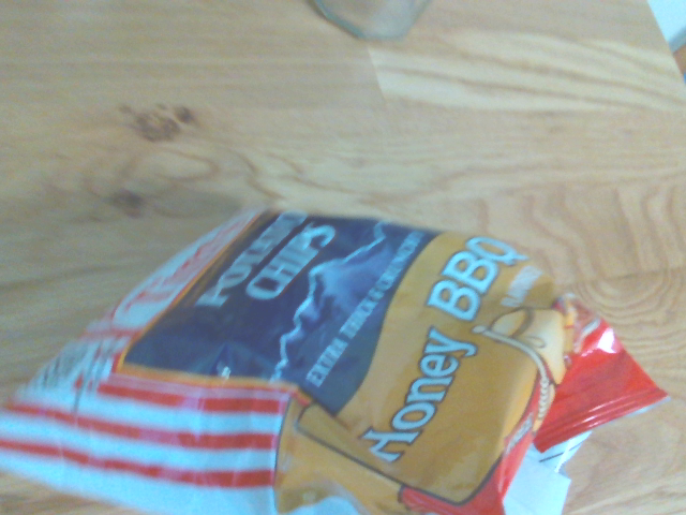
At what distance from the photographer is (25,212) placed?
242 millimetres

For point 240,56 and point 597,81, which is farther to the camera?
point 597,81

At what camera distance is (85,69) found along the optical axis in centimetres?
27.0

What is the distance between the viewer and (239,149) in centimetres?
28.8

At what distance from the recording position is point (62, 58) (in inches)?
10.53

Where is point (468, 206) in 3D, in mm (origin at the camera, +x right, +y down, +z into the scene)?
(63, -23, 331)

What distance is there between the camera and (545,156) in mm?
368

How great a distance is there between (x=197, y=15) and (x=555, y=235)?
21.1 centimetres

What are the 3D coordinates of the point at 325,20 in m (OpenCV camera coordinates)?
(-0.010, -0.118, 0.335)

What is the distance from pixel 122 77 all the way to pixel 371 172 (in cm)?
11.8

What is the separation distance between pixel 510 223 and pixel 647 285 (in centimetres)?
9.0

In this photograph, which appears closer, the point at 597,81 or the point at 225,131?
the point at 225,131

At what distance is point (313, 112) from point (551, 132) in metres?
0.150

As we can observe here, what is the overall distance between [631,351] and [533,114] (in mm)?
142

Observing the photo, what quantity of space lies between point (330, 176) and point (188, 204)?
2.72 inches

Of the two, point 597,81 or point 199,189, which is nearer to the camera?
point 199,189

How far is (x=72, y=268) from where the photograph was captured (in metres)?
0.241

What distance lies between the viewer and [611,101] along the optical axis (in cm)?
41.2

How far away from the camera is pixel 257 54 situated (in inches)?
12.20

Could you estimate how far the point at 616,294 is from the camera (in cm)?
34.9

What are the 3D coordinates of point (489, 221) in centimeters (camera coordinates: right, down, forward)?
(7.4, -1.5, 33.3)
